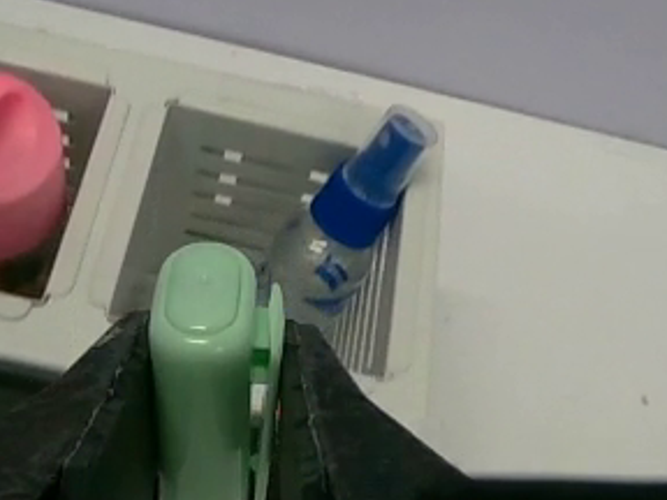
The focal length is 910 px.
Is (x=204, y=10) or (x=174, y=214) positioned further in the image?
(x=204, y=10)

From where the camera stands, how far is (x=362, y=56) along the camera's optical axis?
1.500 feet

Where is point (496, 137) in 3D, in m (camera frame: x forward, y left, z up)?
(0.467, -0.081, 0.057)

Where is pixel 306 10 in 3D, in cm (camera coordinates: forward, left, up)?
(43.6, 1.3, 11.5)

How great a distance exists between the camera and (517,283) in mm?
424

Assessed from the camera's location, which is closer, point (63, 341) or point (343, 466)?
point (343, 466)

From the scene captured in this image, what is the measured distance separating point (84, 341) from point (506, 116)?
30.6cm

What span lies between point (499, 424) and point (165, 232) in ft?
0.573

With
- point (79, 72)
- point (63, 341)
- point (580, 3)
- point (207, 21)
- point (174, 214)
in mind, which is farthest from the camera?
point (207, 21)

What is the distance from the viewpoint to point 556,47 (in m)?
0.438

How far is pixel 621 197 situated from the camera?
464 millimetres

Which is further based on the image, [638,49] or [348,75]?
[348,75]

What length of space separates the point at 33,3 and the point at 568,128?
0.280m

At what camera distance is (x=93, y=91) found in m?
0.267

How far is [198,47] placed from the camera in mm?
453

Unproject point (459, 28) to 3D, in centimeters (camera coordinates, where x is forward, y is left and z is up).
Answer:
(43.6, -5.9, 10.5)

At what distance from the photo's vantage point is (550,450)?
0.385 meters

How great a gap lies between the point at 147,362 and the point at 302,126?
15.5 cm

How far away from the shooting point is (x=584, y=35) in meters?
0.431

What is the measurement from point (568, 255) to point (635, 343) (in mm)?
50

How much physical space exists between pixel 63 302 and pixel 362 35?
261 mm

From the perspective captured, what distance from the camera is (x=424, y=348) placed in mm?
247

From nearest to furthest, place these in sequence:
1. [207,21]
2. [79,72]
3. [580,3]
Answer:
1. [79,72]
2. [580,3]
3. [207,21]
